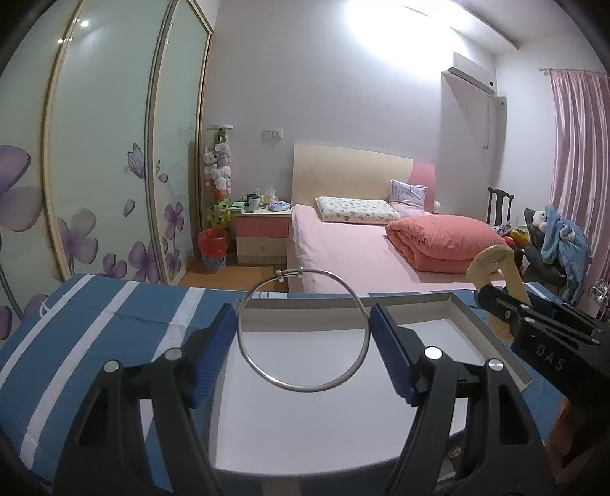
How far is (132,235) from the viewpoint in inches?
40.34

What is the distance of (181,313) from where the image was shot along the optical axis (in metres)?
0.282

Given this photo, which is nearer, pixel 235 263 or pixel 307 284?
pixel 307 284

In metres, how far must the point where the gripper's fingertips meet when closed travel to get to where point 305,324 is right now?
0.163

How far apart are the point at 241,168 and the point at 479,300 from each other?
212.5 cm

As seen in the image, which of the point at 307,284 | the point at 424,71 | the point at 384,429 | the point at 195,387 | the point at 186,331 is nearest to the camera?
the point at 195,387

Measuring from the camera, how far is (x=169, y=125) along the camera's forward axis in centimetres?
123.3

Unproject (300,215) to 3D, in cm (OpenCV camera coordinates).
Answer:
(-3.3, -26.2, 182.4)

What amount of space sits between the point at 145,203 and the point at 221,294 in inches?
46.68

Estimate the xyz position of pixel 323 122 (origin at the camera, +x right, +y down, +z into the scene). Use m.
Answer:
(0.176, -1.149, 1.906)

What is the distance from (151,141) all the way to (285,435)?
147.1 centimetres

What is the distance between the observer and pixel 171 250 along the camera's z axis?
1499 millimetres

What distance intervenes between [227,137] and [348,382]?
2014 mm

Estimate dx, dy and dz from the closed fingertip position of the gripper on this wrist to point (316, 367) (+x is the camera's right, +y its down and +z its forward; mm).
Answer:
(13, 90, 94)

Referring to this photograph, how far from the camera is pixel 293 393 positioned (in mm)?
192

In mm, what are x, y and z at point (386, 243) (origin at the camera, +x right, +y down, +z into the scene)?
(527, -37, 1439)

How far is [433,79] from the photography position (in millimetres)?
1753

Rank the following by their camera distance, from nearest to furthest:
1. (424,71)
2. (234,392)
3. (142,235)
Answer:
(234,392), (142,235), (424,71)

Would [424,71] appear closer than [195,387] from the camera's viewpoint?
No

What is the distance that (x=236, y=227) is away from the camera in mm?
1853

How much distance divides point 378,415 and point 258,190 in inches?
82.39

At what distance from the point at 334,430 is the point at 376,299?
18.3 centimetres

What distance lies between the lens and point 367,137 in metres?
1.986

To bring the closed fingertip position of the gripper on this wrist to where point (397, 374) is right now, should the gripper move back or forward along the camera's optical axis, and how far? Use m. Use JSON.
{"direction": "back", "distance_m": 0.058}

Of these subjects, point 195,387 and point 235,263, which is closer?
point 195,387

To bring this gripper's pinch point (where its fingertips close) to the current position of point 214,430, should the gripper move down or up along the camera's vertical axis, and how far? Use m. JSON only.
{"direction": "down", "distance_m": 0.098}

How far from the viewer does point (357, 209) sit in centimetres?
178.3
